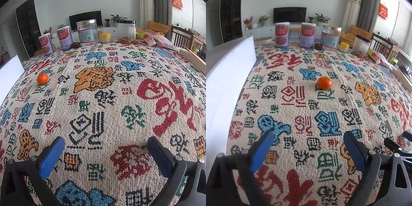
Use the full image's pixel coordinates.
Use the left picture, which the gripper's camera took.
Q1. Verify: point (86, 91) has smaller depth from the camera than the snack bag @ (158, 40).
A. Yes B. No
A1. A

Q2. How far is the snack bag @ (158, 40) to point (86, 91)?
A. 27.3cm B. 40.2cm C. 59.4cm
A2. B

Q3. Depth of point (135, 114) from the viewer?
A. 58.1cm B. 13.4cm C. 27.9cm D. 121.2cm
A3. B

Q4. Looking at this photo, what's the depth of point (46, 51)?
A. 12.5cm B. 7.1cm C. 22.2cm D. 39.3cm
A4. D

Q5. What distance separates point (174, 74) from the camera?
A. 18.8cm B. 10.4cm C. 5.8cm
A5. A

Q6. For this image, determine the depth of point (128, 159).
A. 34.5cm B. 9.4cm C. 18.0cm D. 66.1cm
A6. B

Q7. How far is point (175, 104) from where the picture was taken?
A. 21.0cm B. 32.0cm C. 13.7cm
A7. C

Q8. Say the depth of point (76, 136).
A. 6.9cm B. 11.9cm
A8. B

